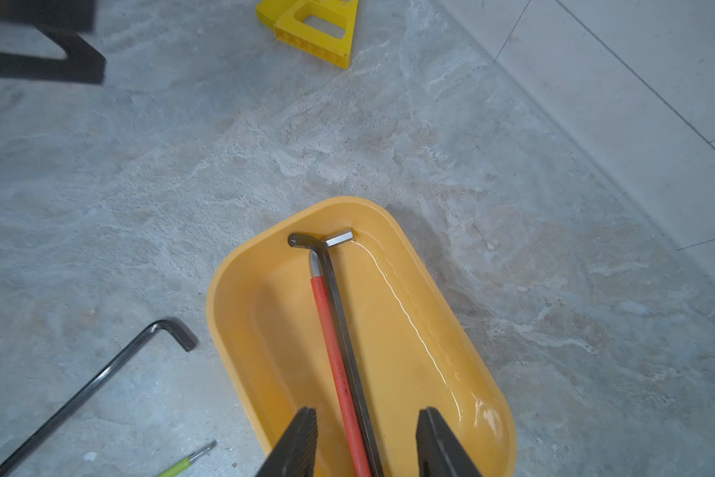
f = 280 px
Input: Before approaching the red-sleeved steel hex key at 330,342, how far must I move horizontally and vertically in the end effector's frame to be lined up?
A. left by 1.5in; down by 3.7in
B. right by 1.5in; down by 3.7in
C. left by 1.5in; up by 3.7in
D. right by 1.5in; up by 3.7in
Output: A. left by 1.5in; down by 3.7in
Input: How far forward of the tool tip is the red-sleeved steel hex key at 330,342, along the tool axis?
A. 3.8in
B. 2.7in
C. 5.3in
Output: C. 5.3in
